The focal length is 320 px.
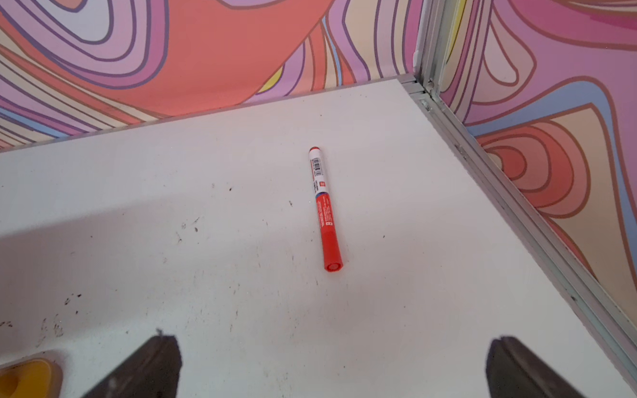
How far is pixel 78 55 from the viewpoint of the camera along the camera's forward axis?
406 mm

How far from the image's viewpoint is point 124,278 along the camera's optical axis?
1.007 feet

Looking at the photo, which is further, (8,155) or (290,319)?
(8,155)

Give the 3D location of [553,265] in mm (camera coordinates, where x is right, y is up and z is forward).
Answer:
(230, -60, 304)

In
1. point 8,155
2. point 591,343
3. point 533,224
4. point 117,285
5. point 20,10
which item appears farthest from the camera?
point 8,155

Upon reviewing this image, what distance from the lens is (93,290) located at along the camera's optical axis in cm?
30.2

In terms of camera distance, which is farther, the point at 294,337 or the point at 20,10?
the point at 20,10

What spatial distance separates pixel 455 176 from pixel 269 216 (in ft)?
0.697

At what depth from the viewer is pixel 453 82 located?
0.457 metres

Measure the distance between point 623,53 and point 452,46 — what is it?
0.235 m

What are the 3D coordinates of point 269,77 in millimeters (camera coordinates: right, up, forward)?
(-74, 173, 482)

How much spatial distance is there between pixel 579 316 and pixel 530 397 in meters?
0.254

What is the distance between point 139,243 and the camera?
1.082 ft

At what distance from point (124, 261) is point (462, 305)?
30.6cm

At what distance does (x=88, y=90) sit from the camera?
43.6 cm

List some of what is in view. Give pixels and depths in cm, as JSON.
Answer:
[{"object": "marker", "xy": [325, 215], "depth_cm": 32.0}]

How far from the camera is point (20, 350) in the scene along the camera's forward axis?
27.3 cm

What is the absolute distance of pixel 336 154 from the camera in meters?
0.392
